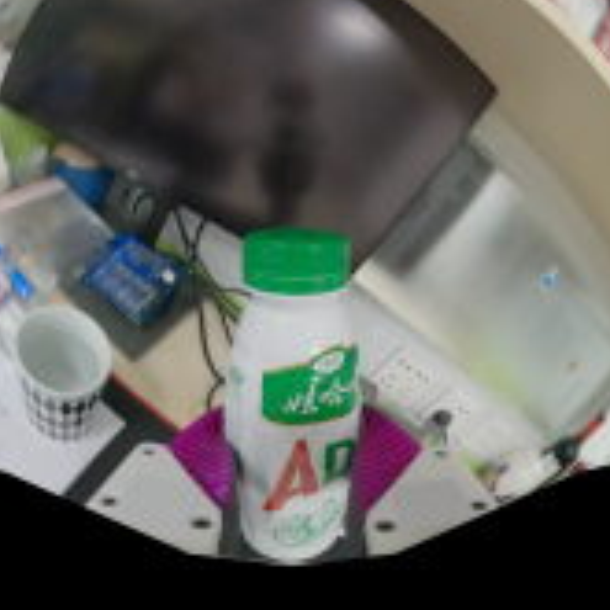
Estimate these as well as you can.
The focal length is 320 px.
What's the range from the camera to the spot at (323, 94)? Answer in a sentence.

The range from the camera to the spot at (323, 94) is 26.3 cm.

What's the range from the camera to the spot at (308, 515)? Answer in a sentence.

The range from the camera to the spot at (308, 515) is 11.1 cm.

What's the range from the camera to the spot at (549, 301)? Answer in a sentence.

The range from the camera to the spot at (549, 301) is 40.7 cm.

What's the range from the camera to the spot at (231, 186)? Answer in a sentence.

The range from the camera to the spot at (231, 186) is 31.5 cm.

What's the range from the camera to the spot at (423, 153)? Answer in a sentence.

The range from the camera to the spot at (423, 153) is 30.1 cm.

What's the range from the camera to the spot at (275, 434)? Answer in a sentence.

The range from the camera to the spot at (275, 434) is 9.9 cm.

